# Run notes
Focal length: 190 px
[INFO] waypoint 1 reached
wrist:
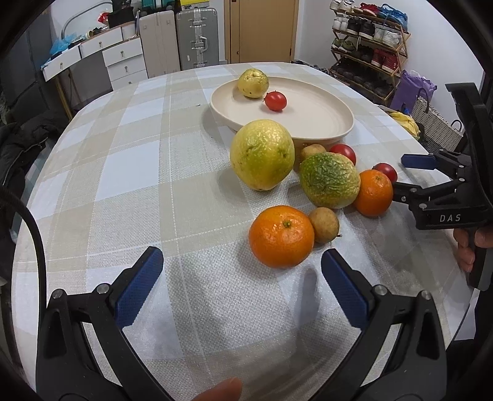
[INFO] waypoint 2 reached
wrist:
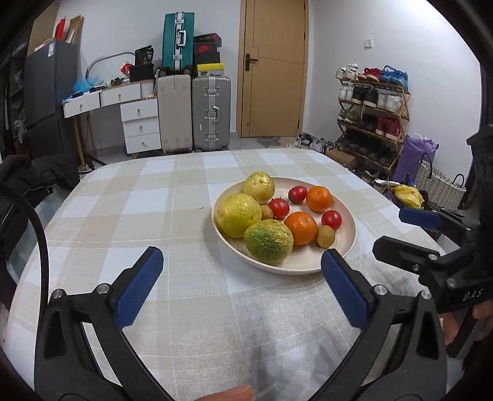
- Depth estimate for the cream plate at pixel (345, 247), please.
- 20.3 centimetres
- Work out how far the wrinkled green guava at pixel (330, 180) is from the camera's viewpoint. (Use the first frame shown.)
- 12.5 centimetres
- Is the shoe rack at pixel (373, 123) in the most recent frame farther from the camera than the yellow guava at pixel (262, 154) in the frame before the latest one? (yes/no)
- Yes
